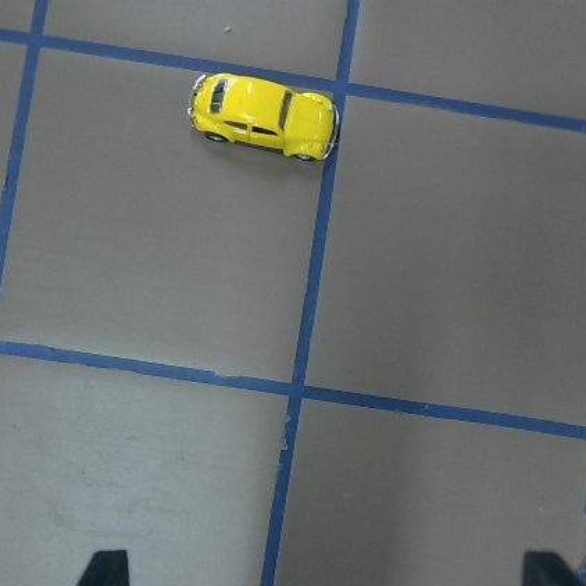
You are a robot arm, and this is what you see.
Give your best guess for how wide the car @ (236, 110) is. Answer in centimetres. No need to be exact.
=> Somewhere near 5 cm.
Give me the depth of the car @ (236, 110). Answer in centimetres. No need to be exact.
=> 46 cm or so.
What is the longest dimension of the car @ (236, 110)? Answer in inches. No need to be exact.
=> It's 4 in long.
